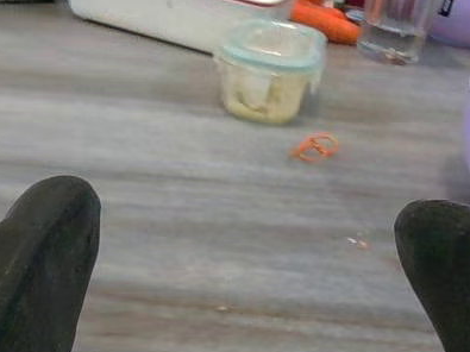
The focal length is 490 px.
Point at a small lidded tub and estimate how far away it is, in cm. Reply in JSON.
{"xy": [273, 70], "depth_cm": 28.6}
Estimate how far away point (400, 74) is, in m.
0.425
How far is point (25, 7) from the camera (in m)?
0.439
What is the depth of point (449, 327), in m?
0.085
